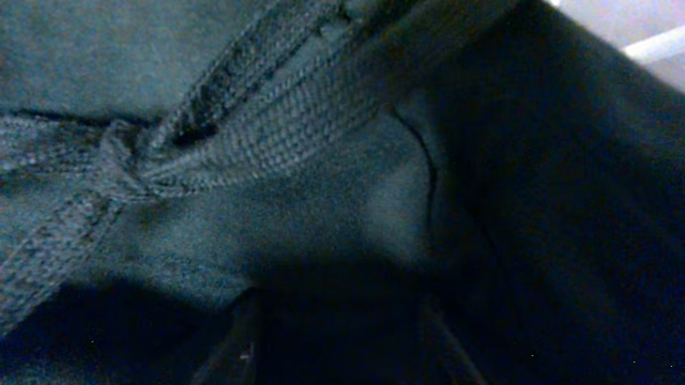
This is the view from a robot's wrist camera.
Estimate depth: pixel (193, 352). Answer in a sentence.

Measured from the camera, pixel (193, 352) is 63mm away.

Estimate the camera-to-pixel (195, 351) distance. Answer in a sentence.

The camera is separated from pixel (195, 351) by 63mm.

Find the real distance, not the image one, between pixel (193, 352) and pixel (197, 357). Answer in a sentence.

The estimated distance from pixel (197, 357) to pixel (193, 352) is 2mm.

